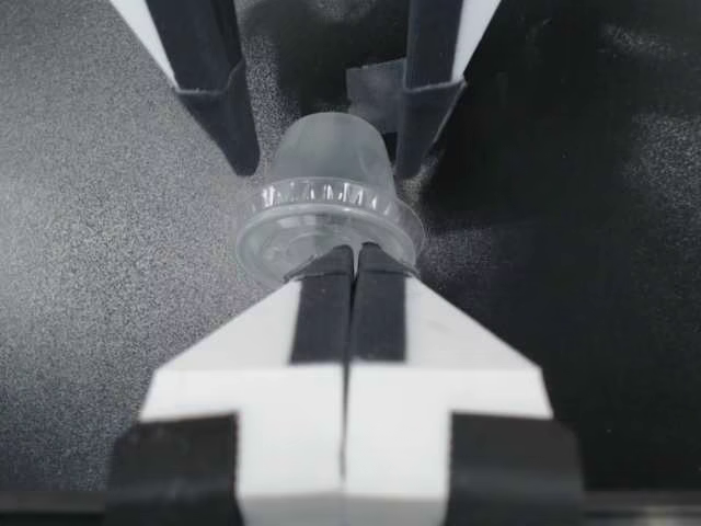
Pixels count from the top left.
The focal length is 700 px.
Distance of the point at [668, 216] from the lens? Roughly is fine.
0.17 m.
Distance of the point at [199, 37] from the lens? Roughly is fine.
0.13 m.
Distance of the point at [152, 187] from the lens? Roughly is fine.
0.22 m.
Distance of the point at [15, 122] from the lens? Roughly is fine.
0.24 m.
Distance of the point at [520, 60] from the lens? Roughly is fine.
0.19 m.
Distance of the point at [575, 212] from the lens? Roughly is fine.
0.18 m.
